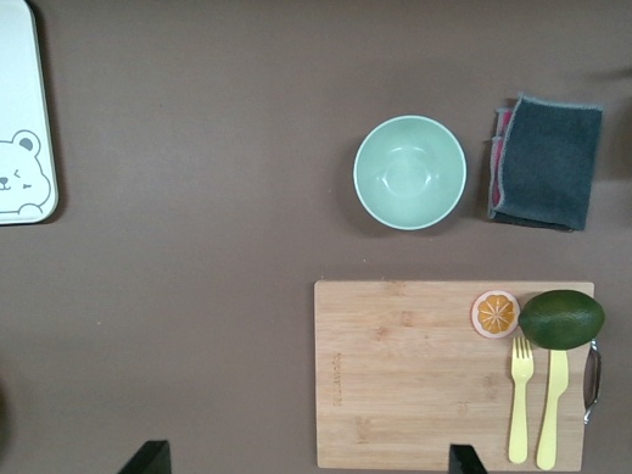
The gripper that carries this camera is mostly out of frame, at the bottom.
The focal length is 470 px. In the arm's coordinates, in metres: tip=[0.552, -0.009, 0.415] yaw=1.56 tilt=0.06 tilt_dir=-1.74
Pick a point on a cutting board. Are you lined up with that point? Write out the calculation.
Cutting board: pixel (410, 384)
Where the gripper would land: (352, 297)
Offset right in the picture ≈ 0.070 m
Offset up in the picture ≈ -0.107 m
Picture right, in the arm's axes = (cos(yaw), sin(yaw)) = (cos(1.56), sin(1.56)) = (0.011, 1.000)
Picture up, in the arm's axes = (-sin(yaw), cos(yaw)) = (-1.000, 0.011)
Move = offset right × picture right + offset up × picture up = 0.070 × (0.011, 1.000) + (-0.107) × (-1.000, 0.011) = (0.108, 0.069) m
Target = tip + move = (0.552, -0.009) + (0.108, 0.069) = (0.660, 0.060) m
Distance to move = √(0.108² + 0.069²) = 0.128 m
Lined up (within 0.02 m)? 0.128 ≥ 0.02, so no
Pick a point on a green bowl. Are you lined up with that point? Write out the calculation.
Green bowl: pixel (410, 166)
Where the gripper would land: (352, 297)
Offset right in the picture ≈ 0.068 m
Offset up in the picture ≈ 0.152 m
Picture right, in the arm's axes = (cos(yaw), sin(yaw)) = (cos(1.56), sin(1.56)) = (0.011, 1.000)
Picture up, in the arm's axes = (-sin(yaw), cos(yaw)) = (-1.000, 0.011)
Move = offset right × picture right + offset up × picture up = 0.068 × (0.011, 1.000) + 0.152 × (-1.000, 0.011) = (-0.151, 0.070) m
Target = tip + move = (0.552, -0.009) + (-0.151, 0.070) = (0.401, 0.061) m
Distance to move = √((-0.151)² + 0.070²) = 0.166 m
Lined up (within 0.02 m)? 0.166 ≥ 0.02, so no
